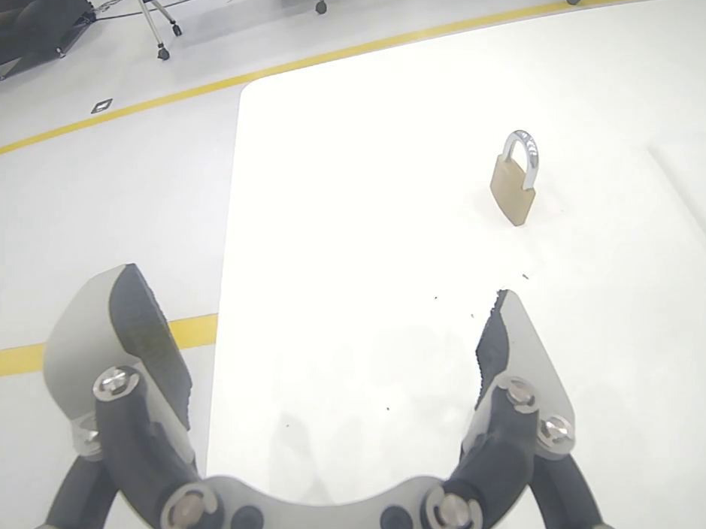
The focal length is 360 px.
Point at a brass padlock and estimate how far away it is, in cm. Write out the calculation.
Position in the image: (511, 187)
Endpoints: (509, 219), (519, 130)
Size in the image = sqrt((519 - 509)^2 + (219 - 130)^2) = 90 px
Actual size: about 6.5 cm
Depth = focal length * actual size / size in the image = 360 * 6.5 / 90 = 26.0 cm
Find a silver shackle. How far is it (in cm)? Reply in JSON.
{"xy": [518, 135], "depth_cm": 23.6}
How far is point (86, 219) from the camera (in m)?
1.57
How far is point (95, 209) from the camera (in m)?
1.60
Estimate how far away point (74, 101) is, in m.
2.34
